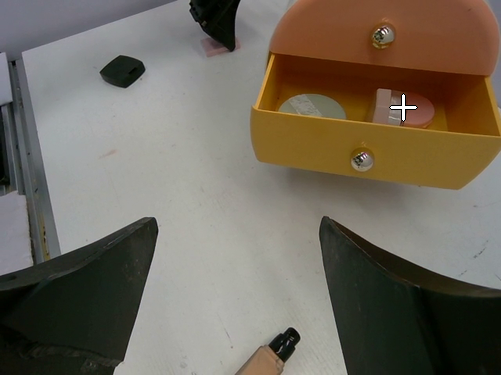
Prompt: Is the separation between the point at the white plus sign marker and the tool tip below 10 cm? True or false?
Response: False.

